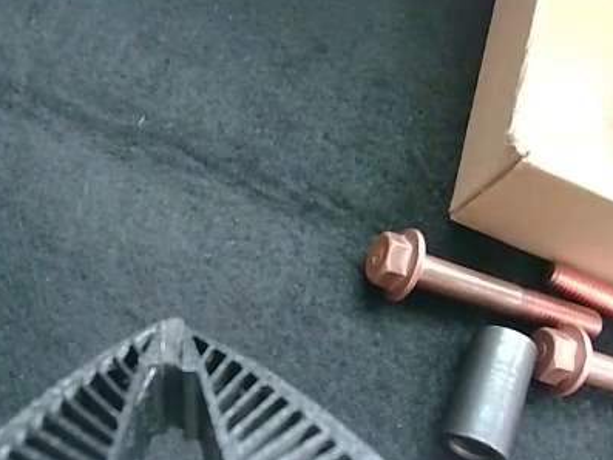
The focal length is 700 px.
How far away does the spot at <399, 182> sit from the point where this was shot? Use inches. Round it. 9
Between the spot at <274, 324> and the spot at <224, 178>, how far is it? Use inches. Round it. 2
Estimate the distance between the camera and the spot at <212, 144>. Use inches. Round it. 8
Where along the depth axis is the spot at <274, 324>, counting from the camera? Use inches. Round it. 7
Report the depth value at the spot at <50, 307>. Use inches. Round it. 6
Which has more distance from the camera: the spot at <241, 389> or the spot at <224, 178>? spot at <224, 178>
Can you estimate how far the spot at <382, 273> is from the spot at <241, 389>? Use inches. Round it. 3
What's the camera depth reading for the spot at <382, 273>? Use inches. Round it. 7
